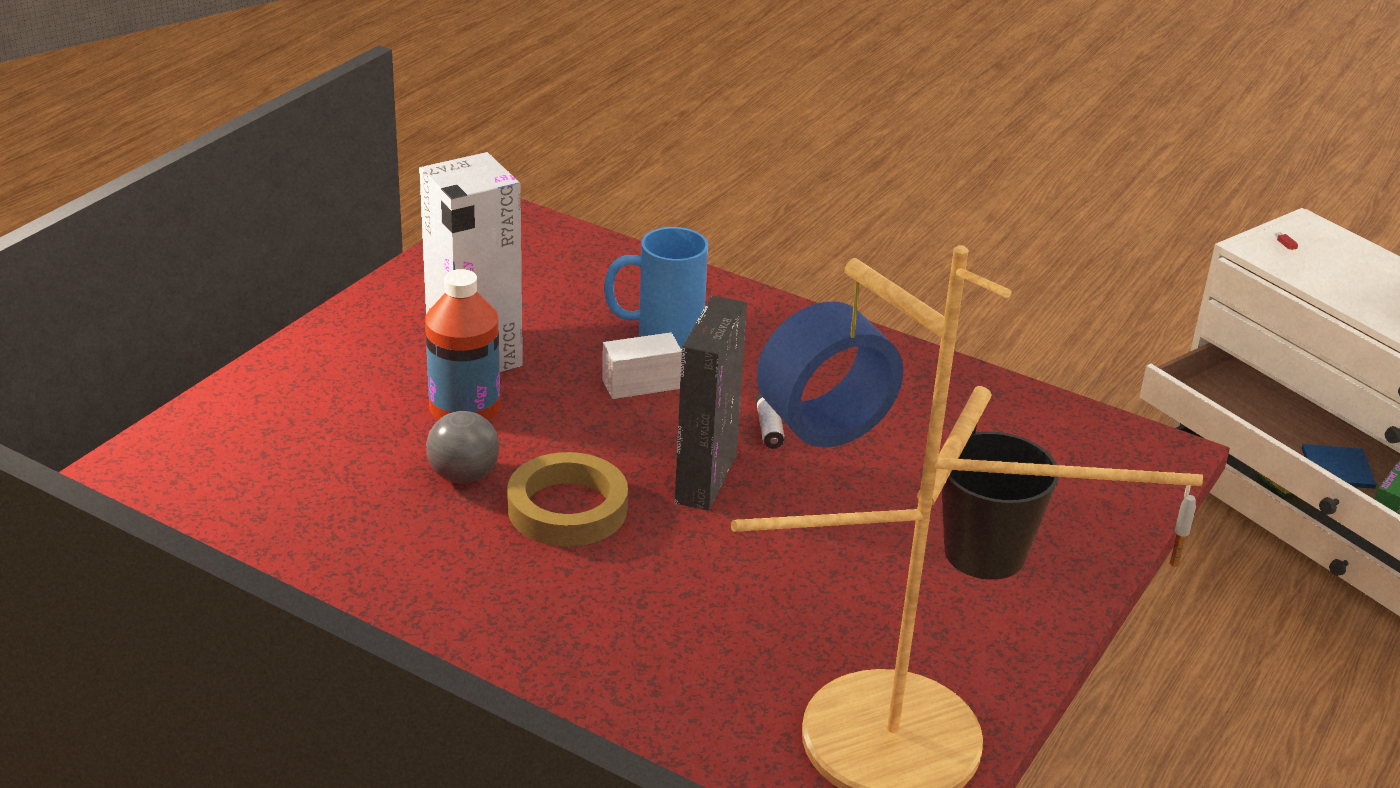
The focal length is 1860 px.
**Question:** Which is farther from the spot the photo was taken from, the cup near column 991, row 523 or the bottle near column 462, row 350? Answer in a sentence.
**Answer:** Given the cup near column 991, row 523 and the bottle near column 462, row 350, the farther one from the lens is the bottle.

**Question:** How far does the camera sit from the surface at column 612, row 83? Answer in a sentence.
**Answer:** The depth of the surface at column 612, row 83 is 4.54 meters.

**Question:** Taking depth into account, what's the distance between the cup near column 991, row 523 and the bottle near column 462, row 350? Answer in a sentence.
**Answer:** The distance from the cup near column 991, row 523 to the bottle near column 462, row 350 is 0.60 meters.

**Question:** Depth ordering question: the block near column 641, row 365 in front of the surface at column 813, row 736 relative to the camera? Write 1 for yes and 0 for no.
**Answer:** 0

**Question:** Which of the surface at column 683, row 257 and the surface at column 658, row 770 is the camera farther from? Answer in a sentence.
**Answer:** Out of the surface at column 683, row 257 and the surface at column 658, row 770, the one further from the camera is the surface at column 683, row 257.

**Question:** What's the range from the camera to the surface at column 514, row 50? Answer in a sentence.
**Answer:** The photo places the surface at column 514, row 50 at a depth of 4.68 meters.

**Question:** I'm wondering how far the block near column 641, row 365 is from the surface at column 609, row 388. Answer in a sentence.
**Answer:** The segment joining the surface at column 609, row 388 and the block near column 641, row 365 has a length of 0.04 meters.

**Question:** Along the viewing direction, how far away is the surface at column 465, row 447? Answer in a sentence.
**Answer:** The camera sees the surface at column 465, row 447 at a depth of 1.67 meters.

